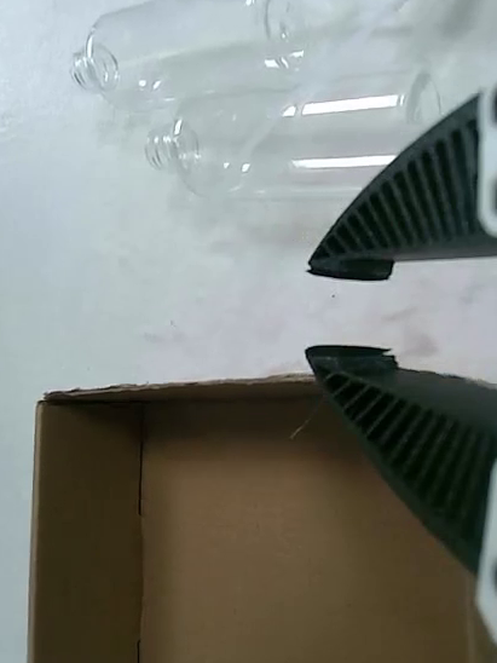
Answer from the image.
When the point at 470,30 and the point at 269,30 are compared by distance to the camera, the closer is the point at 470,30.
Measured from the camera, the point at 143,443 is 26 centimeters away.
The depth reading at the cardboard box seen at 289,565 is 21 centimeters.
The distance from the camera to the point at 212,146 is 26 centimeters.
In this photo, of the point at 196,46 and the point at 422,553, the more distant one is the point at 196,46.
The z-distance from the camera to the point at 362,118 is 22 centimeters.
